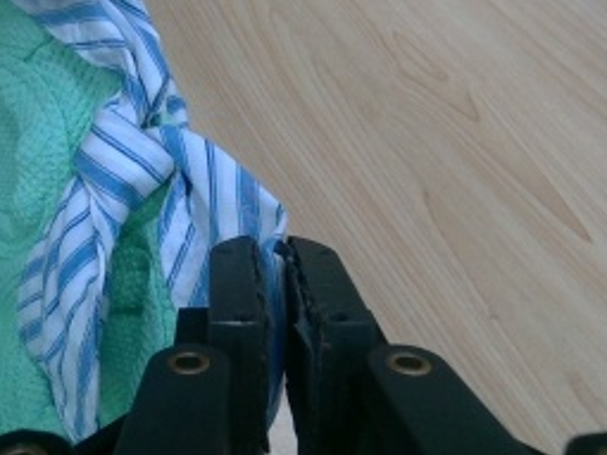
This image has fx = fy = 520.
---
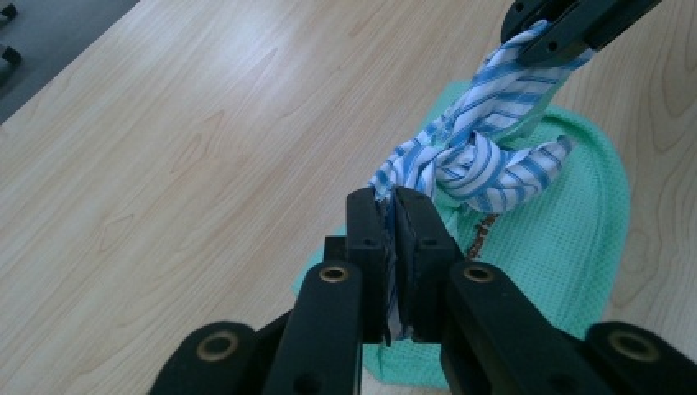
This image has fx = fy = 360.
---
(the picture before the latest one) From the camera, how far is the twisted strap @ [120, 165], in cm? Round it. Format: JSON {"estimate_cm": 9}
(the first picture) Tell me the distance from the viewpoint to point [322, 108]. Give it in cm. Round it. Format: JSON {"estimate_cm": 24}
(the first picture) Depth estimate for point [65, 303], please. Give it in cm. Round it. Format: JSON {"estimate_cm": 8}
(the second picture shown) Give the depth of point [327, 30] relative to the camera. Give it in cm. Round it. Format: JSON {"estimate_cm": 29}
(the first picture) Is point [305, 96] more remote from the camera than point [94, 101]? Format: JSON {"estimate": true}
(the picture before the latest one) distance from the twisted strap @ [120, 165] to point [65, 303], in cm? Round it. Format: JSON {"estimate_cm": 3}
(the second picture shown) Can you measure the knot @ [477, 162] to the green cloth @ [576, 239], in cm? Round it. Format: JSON {"estimate_cm": 11}
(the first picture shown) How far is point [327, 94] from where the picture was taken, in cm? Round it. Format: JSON {"estimate_cm": 24}
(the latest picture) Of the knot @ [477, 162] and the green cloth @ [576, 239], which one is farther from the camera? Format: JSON {"estimate": "green cloth"}
